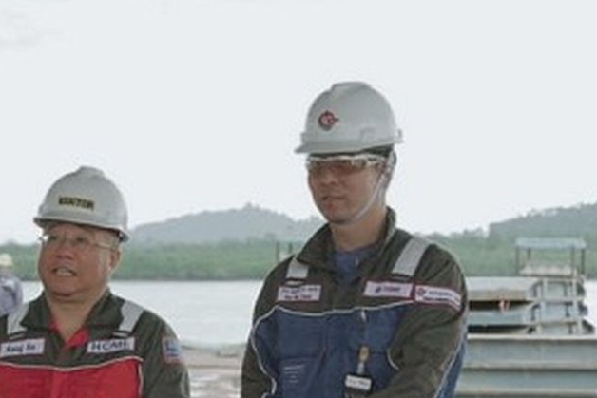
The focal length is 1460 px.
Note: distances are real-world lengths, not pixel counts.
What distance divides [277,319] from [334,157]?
46cm

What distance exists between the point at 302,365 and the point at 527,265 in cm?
1876

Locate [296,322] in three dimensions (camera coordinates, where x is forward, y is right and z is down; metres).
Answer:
(3.80, -0.01, 0.32)

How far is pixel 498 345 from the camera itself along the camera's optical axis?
12564mm

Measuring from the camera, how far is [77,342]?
3.98m

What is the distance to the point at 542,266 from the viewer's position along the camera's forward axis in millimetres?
22568

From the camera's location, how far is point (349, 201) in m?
3.80

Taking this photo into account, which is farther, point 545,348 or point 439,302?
point 545,348

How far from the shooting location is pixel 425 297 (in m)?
3.71

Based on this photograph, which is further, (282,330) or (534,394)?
(534,394)

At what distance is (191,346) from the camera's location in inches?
1108

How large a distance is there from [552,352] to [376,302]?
899cm

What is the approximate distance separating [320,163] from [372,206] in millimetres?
177

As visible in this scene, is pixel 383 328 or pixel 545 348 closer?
pixel 383 328

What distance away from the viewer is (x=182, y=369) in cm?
398

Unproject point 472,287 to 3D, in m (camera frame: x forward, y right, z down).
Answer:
(15.78, 1.89, 0.96)

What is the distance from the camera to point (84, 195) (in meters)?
4.05

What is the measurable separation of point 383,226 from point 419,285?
0.23 meters

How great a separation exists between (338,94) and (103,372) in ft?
3.19

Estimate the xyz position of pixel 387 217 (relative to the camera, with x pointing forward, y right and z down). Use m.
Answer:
(3.90, 0.24, 0.05)

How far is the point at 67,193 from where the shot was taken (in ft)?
13.3
